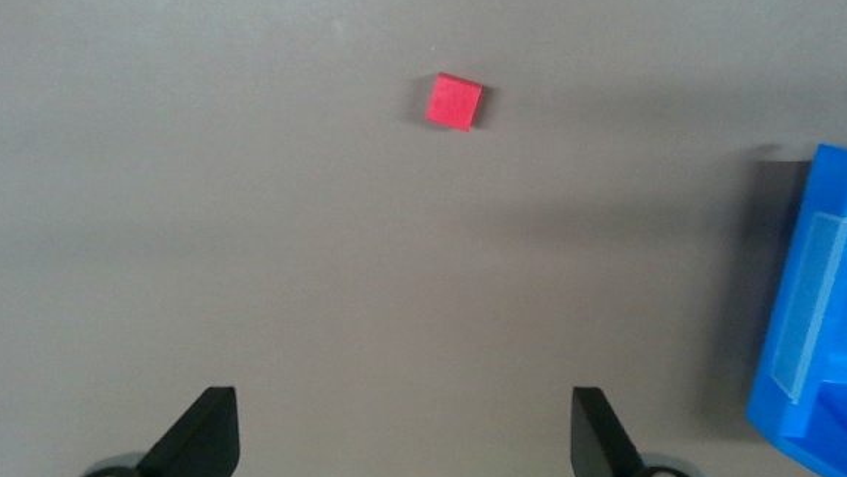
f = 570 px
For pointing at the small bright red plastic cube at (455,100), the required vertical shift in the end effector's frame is up.
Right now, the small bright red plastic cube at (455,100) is 316 millimetres from the gripper tips.
